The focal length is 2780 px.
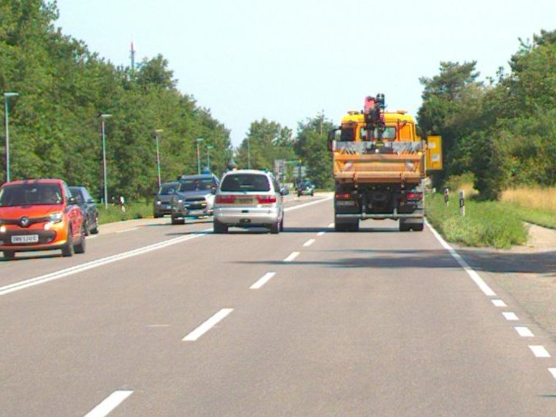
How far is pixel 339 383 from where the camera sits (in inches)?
785

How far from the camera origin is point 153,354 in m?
23.1

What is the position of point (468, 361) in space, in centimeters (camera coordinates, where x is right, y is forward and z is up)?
(152, 2206, -121)

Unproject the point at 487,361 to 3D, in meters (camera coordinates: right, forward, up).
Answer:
(1.66, 22.06, -1.21)

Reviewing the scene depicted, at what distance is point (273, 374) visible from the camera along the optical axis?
20.9 metres

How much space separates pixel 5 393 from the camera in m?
19.3

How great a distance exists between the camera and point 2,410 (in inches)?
703

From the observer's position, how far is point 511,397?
18.6m

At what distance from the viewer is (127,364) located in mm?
21911

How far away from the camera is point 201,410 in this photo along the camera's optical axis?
58.3 feet

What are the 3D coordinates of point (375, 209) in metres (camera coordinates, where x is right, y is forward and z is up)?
(2.65, 75.72, -0.03)

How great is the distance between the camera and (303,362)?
72.5ft
